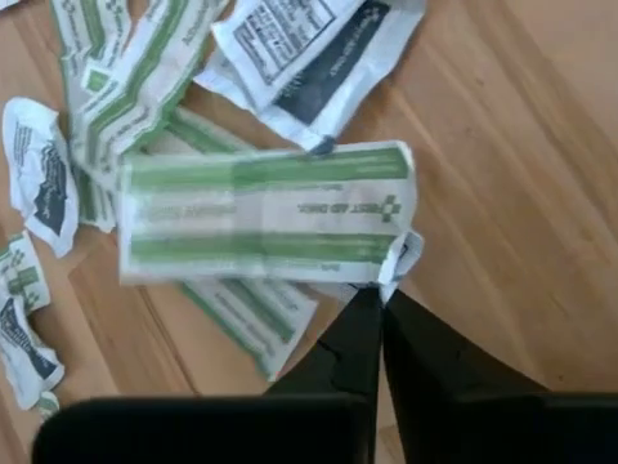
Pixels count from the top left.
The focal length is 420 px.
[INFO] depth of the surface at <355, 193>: 4.0 in.
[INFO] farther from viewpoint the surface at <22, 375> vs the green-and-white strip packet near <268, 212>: The surface at <22, 375>.
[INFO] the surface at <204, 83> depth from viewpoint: 5.0 in.
